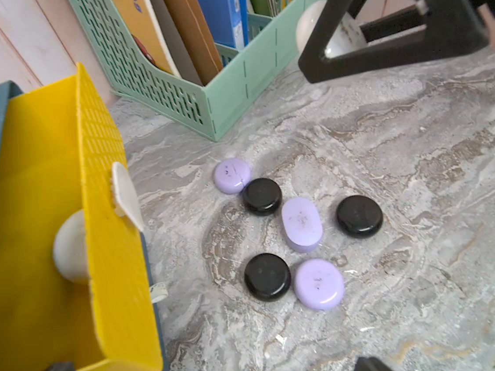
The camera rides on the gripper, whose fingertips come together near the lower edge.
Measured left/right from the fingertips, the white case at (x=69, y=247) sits 9 centimetres left.
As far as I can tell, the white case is 17 centimetres from the camera.
